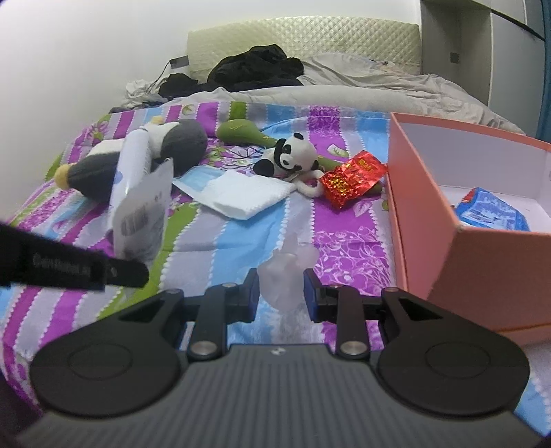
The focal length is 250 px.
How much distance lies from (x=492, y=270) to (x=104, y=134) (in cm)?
99.0

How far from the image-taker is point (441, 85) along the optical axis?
90.5 centimetres

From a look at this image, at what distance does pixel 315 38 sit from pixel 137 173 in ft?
5.823

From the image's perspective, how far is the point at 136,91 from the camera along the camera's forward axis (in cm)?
148.3

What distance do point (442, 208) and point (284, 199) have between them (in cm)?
25.8

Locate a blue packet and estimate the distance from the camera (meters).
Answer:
[492, 210], 0.220 meters

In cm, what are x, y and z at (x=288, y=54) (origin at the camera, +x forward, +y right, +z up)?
(162.9, 6.9, 116.1)

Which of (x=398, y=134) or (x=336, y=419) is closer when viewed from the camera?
(x=336, y=419)

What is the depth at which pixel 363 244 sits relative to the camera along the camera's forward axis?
0.874ft

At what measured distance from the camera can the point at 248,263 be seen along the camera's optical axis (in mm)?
259

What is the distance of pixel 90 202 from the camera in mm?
418

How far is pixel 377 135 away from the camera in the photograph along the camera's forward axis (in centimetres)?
55.6

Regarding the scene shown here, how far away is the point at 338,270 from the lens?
0.241 meters

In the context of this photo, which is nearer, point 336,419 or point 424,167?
point 336,419

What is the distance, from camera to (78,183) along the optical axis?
1.108ft

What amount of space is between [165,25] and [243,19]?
2.212ft

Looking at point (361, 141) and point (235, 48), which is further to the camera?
point (235, 48)

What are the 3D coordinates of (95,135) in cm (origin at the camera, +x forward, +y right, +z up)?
(70.9, -65.4, 27.1)

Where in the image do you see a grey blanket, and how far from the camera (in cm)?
[344, 93], 63.6 cm

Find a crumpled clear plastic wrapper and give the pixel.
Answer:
[286,276]

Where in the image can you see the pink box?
[424,207]
